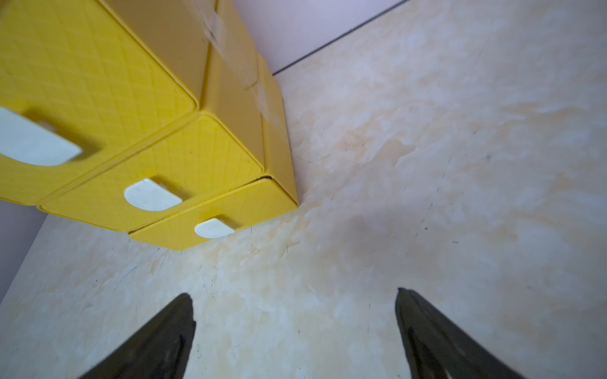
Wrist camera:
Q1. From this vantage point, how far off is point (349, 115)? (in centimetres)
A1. 28.4

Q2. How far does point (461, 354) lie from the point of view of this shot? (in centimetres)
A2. 6.3

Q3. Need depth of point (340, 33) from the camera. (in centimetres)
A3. 40.2

